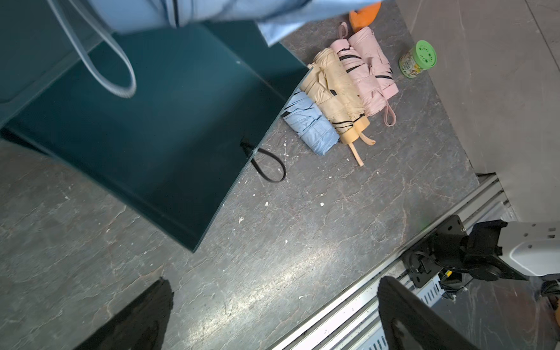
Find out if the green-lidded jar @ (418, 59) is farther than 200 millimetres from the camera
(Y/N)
Y.

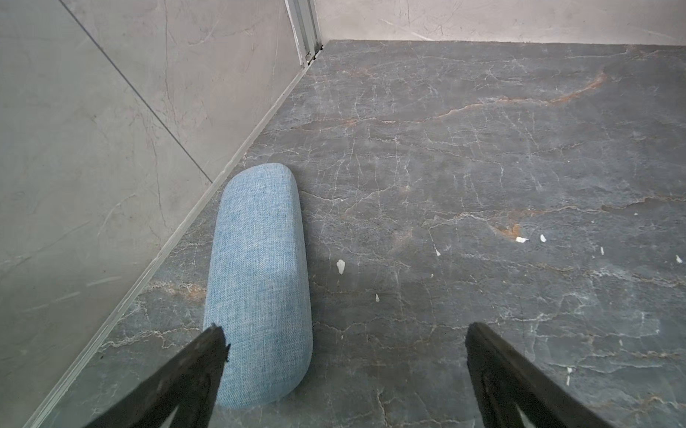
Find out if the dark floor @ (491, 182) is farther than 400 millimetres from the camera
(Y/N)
N.

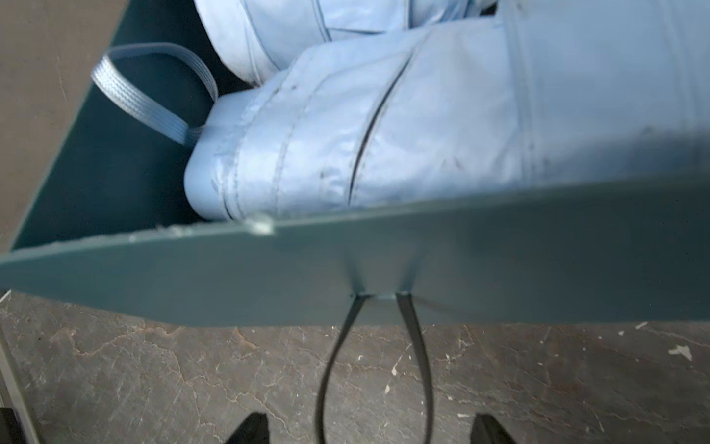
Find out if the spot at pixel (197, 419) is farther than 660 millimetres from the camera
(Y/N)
N.

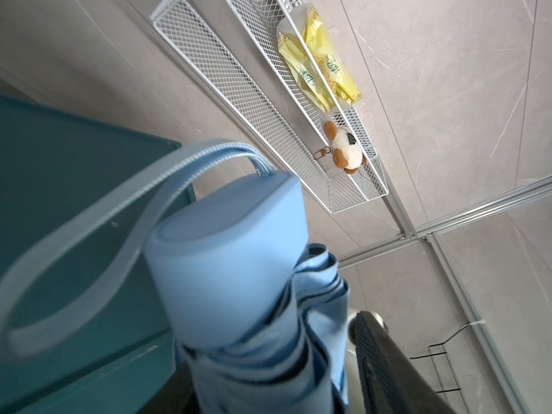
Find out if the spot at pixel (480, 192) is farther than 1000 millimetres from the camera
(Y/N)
N.

